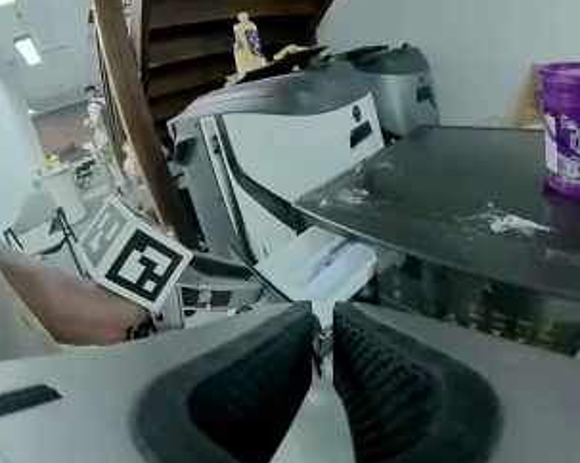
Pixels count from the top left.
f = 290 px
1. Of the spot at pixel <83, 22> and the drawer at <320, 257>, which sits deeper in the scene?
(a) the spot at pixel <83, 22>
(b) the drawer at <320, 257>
a
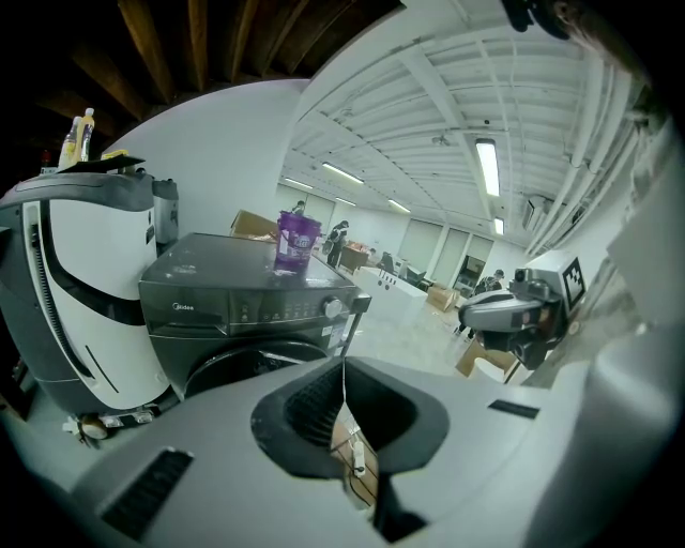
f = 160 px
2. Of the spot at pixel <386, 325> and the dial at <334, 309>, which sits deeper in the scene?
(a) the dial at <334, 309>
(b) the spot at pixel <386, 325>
b
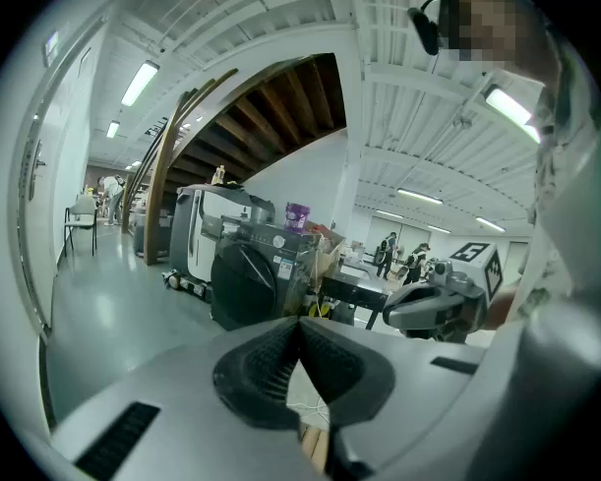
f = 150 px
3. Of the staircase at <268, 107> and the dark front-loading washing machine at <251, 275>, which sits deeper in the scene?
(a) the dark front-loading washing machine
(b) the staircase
b
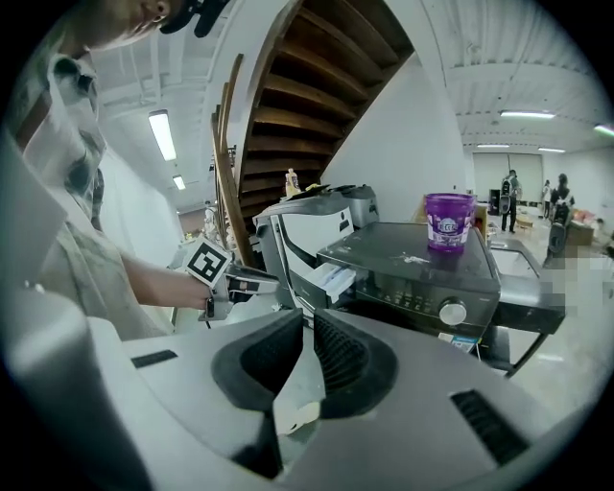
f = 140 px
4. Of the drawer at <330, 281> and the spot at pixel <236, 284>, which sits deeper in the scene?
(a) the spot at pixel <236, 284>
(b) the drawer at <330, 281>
b
